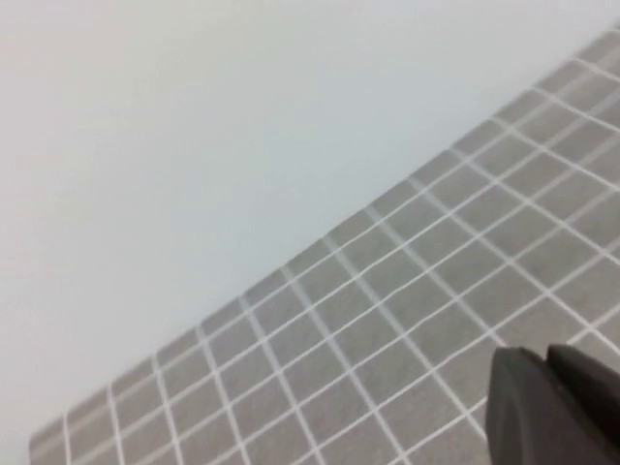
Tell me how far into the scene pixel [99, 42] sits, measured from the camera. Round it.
It's 12 inches away.
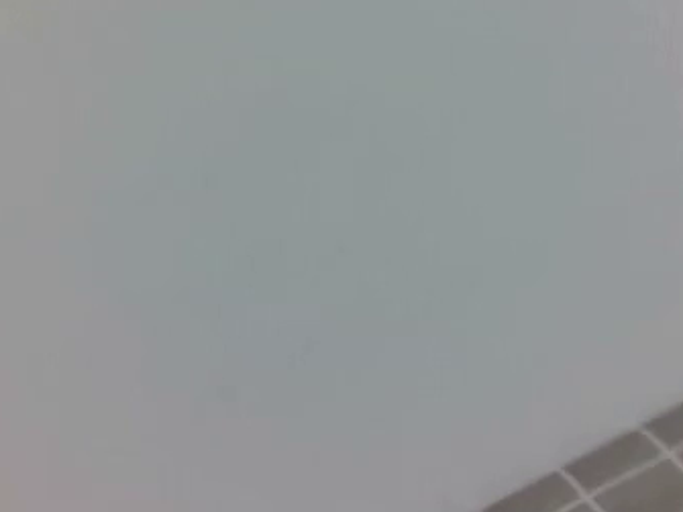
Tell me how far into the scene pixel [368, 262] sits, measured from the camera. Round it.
It's 19 inches away.
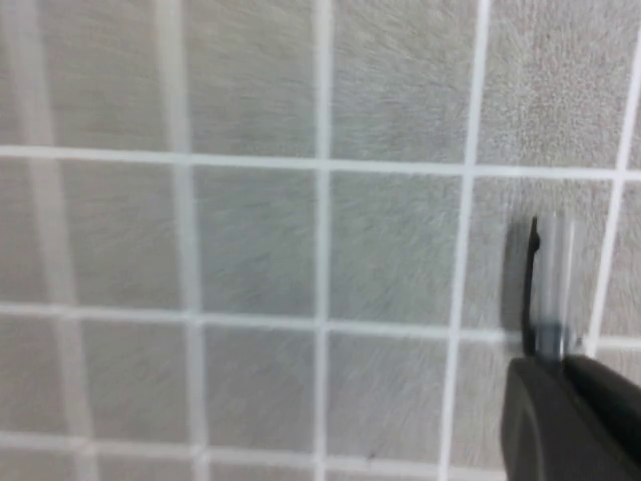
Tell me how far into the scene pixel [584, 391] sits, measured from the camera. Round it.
It's 4 inches away.
